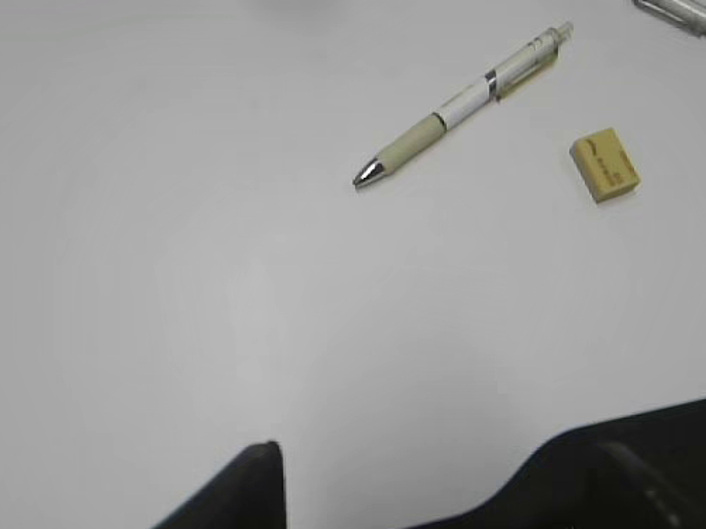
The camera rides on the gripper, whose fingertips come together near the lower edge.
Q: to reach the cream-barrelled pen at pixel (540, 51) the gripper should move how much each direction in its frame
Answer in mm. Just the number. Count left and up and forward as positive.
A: (-59, +69, +284)
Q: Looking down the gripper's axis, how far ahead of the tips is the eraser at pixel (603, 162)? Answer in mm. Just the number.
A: 246
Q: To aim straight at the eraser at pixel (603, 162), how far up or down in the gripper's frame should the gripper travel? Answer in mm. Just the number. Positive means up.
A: +19
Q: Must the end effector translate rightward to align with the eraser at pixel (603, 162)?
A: yes
